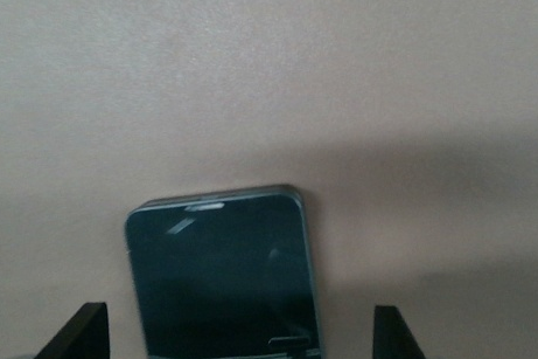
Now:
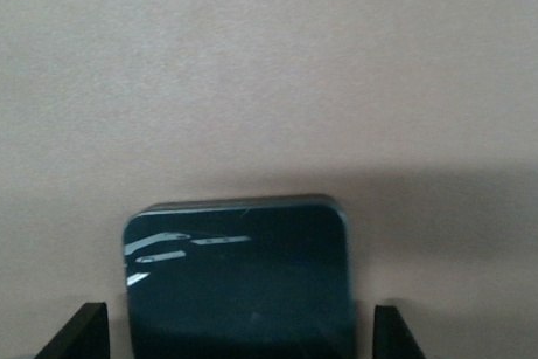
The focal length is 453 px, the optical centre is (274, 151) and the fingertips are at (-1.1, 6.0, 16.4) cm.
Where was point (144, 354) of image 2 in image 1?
[153, 333]
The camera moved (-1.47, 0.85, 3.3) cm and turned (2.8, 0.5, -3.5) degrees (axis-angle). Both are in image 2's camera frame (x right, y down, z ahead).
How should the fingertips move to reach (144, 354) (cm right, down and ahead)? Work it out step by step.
Match in image 1: (153, 333)
Lens distortion: too large to triangulate
Depth ≈ 14.4 cm
Right of the camera = (x − centre x) × depth / focal length = (144 − 274) × 14.4 / 453 = -4.1 cm
Down from the camera = (y − centre y) × depth / focal length = (354 − 151) × 14.4 / 453 = 6.5 cm
Offset = (right, down, depth) − fingertips = (-4.1, 6.5, 14.4) − (-1.1, 6.0, 16.4) = (-3.0, 0.5, -2.0) cm
Between the fingers? maybe
